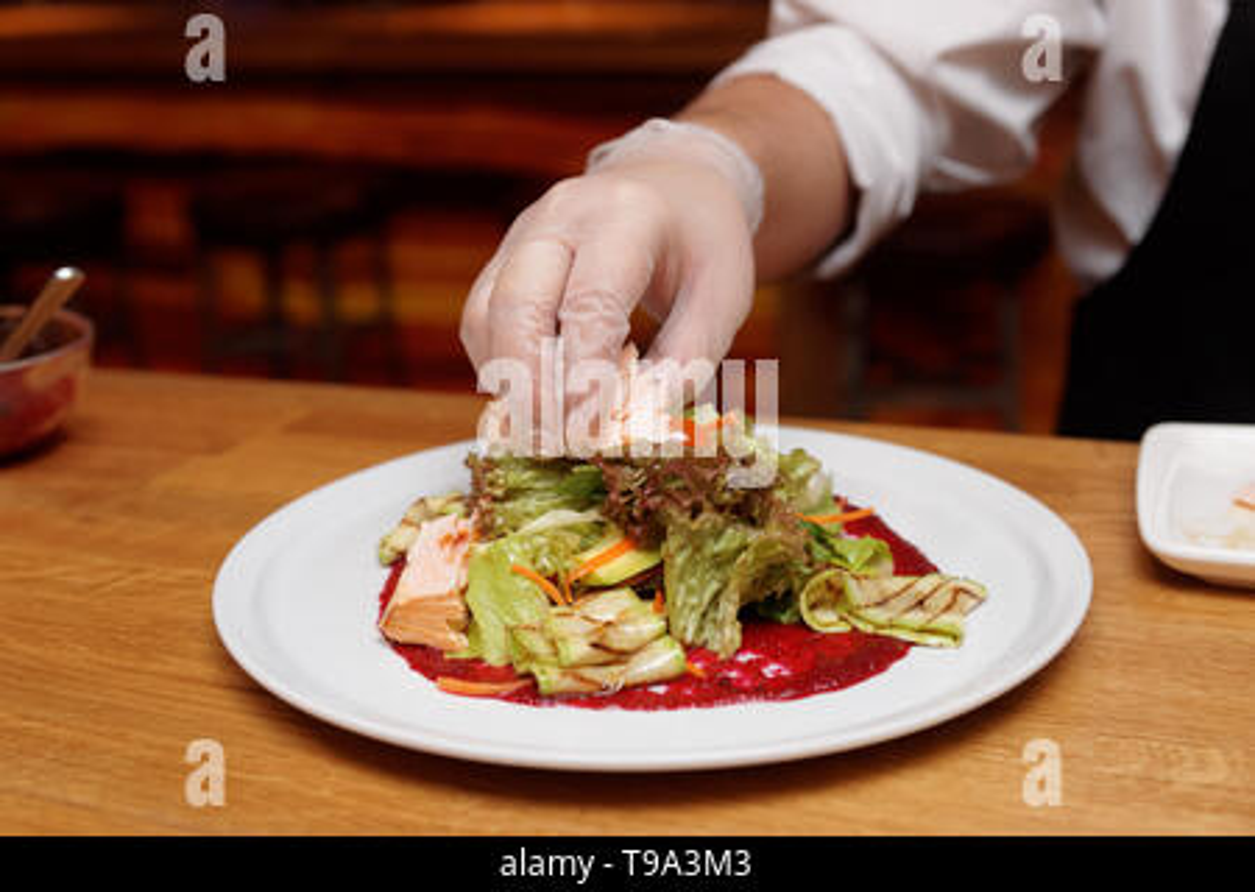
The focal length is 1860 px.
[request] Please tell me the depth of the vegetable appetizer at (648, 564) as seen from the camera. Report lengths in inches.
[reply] Looks like 25.4 inches.
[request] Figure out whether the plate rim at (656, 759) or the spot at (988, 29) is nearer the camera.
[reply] The nearer one is the plate rim at (656, 759).
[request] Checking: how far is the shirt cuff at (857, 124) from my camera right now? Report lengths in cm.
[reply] Close to 92.1 centimetres.
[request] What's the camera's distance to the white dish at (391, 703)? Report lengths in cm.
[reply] About 58.6 centimetres.
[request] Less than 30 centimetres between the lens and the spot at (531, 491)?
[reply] No.
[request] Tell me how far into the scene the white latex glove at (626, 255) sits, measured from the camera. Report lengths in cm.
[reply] It's about 68.5 centimetres away.
